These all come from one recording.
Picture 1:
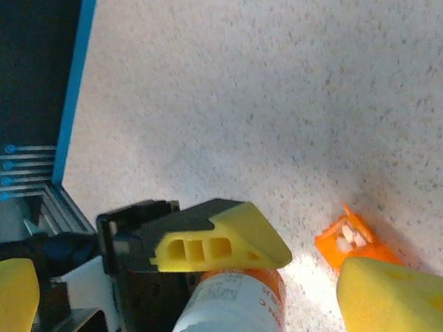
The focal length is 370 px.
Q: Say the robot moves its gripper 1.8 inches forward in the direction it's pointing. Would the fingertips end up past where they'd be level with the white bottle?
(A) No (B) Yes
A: B
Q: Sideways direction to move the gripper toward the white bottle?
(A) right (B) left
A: A
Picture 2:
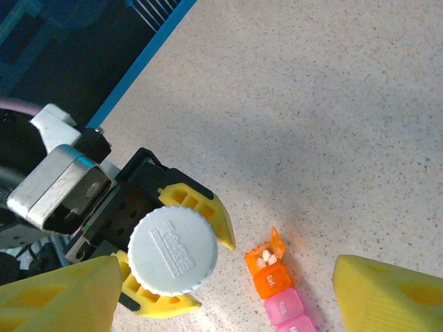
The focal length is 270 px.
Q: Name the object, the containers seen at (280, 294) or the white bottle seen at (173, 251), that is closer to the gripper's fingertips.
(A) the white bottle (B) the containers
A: A
